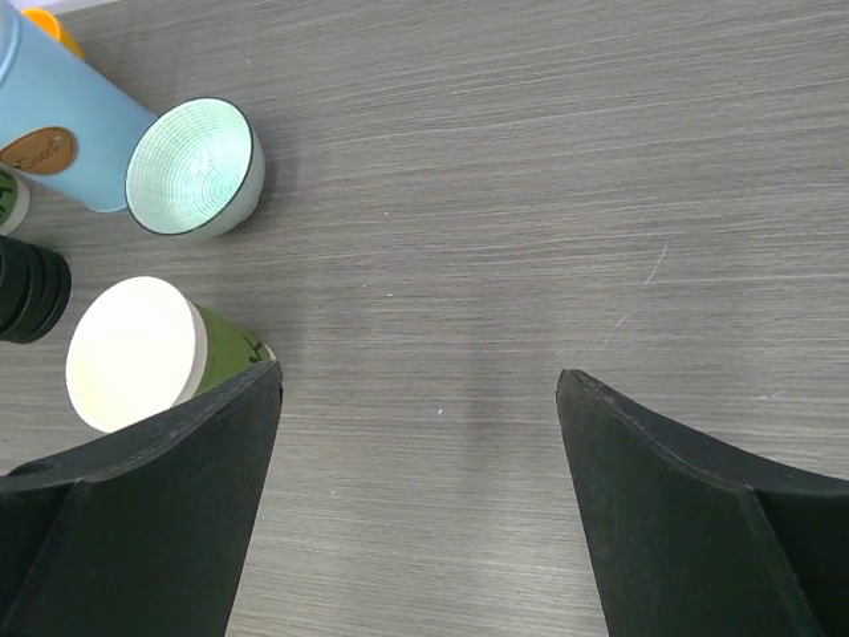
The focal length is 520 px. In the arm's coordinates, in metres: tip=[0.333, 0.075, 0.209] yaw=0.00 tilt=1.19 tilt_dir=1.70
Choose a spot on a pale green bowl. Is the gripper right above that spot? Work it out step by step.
Pale green bowl: at (195, 166)
Going straight down, the gripper lands at: (510, 433)
Error right in the picture ≈ -0.244 m
Error up in the picture ≈ 0.214 m
Picture right, in the arm's axes = (cos(yaw), sin(yaw)) = (cos(0.00), sin(0.00)) = (1.000, 0.000)
Picture up, in the arm's axes = (-sin(yaw), cos(yaw)) = (0.000, 1.000)
Move = error right · picture right + error up · picture up = -0.244 · (1.000, 0.000) + 0.214 · (0.000, 1.000) = (-0.244, 0.214) m
Target = tip + move = (0.333, 0.075) + (-0.244, 0.214) = (0.089, 0.289) m
Distance to move = √((-0.244)² + 0.214²) = 0.325 m
Lined up (within 0.02 m)? 0.325 ≥ 0.02, so no
